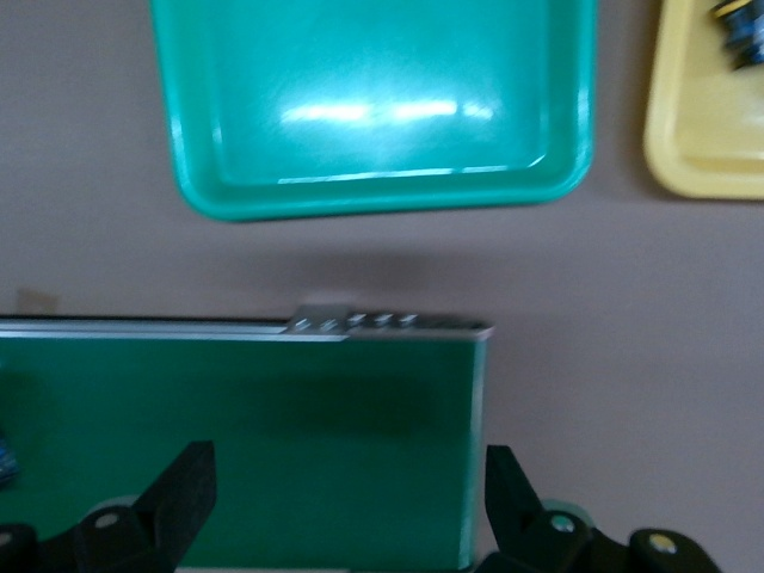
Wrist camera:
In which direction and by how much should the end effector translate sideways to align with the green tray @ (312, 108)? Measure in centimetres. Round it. Left: 3 centimetres.
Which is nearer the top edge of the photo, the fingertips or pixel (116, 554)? The fingertips.
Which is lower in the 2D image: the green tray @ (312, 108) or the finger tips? The finger tips.
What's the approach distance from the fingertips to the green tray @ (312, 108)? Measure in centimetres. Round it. About 15 centimetres.
